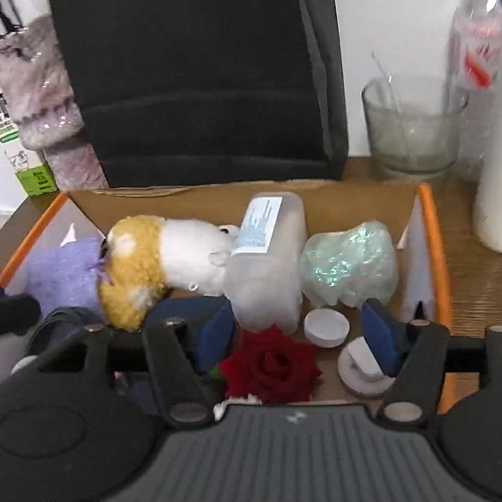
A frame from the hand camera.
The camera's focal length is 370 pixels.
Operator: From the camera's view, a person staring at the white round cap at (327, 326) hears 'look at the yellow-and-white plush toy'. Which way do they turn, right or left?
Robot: left
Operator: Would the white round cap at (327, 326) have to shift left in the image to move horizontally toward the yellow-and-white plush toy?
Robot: yes
